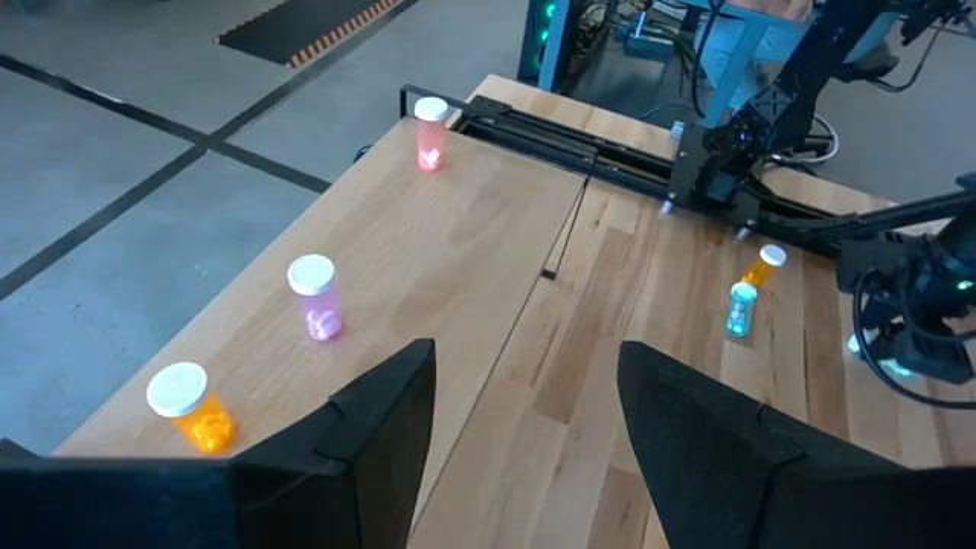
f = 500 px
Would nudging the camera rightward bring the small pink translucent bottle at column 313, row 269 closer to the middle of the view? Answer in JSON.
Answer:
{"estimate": "no"}
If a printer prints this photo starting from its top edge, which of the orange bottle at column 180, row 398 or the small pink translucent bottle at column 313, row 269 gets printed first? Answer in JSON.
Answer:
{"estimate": "the small pink translucent bottle"}
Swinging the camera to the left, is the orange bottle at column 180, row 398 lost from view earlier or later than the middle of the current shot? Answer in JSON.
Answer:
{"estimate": "later"}
